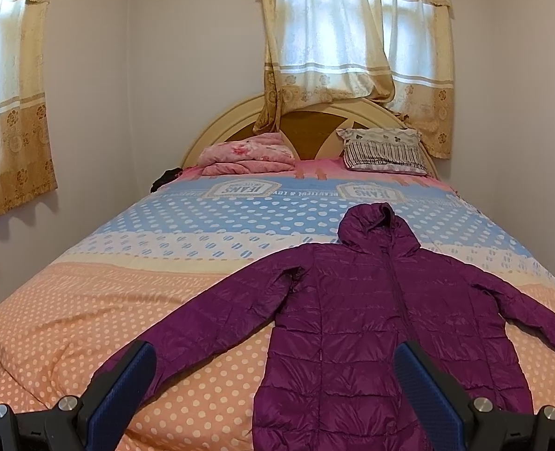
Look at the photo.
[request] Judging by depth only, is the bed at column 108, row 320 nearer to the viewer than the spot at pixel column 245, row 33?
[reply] Yes
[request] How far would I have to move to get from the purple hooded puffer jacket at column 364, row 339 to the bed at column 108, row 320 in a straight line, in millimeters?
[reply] Straight line: 432mm.
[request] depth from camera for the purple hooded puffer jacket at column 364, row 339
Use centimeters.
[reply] 37.3cm from the camera.
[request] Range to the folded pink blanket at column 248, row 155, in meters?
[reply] Looks like 1.532m.
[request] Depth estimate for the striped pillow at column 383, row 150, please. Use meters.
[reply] Roughly 1.619m.
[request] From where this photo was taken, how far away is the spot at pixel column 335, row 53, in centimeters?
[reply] Roughly 160.9cm.
